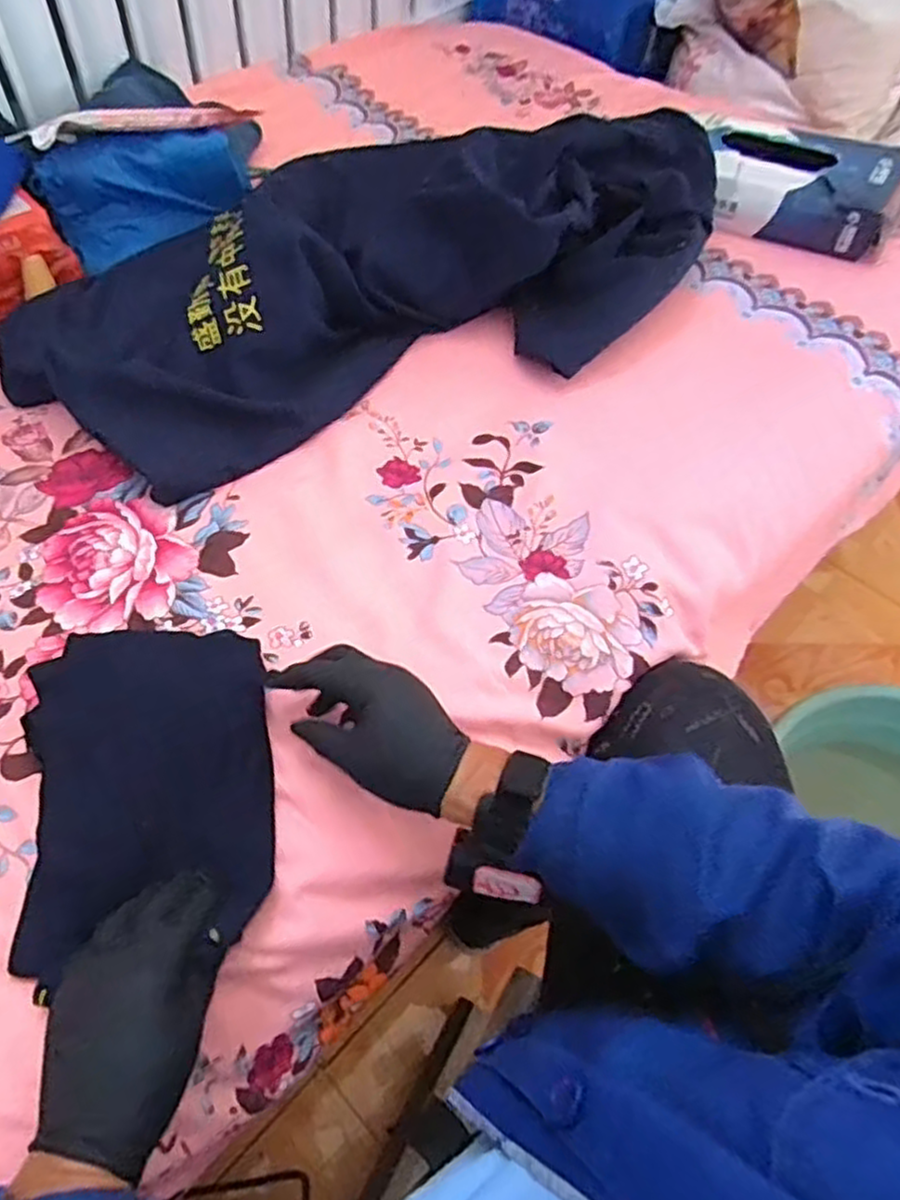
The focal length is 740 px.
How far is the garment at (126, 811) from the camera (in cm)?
47.0
